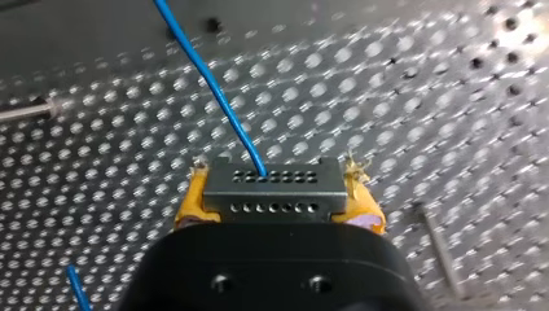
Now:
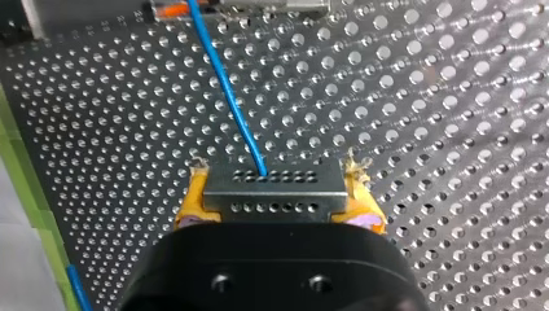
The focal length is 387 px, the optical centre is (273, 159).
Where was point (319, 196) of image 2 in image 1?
moved
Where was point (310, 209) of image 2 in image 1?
moved
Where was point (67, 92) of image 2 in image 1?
out of view
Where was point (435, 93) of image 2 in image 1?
[151, 183]
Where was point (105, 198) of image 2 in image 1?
out of view
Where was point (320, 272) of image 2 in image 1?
on the gripper
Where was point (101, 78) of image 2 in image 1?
out of view
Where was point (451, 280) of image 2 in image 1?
out of view
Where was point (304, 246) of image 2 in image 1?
on the gripper
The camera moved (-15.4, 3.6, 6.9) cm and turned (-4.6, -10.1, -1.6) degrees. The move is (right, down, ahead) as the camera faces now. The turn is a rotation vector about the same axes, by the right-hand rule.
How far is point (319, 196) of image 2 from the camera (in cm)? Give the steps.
Match in image 1: it moved, so can't triangulate
Depth ≈ 11.3 cm
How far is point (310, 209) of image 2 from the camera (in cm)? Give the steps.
Match in image 1: it moved, so can't triangulate
Depth ≈ 11.5 cm
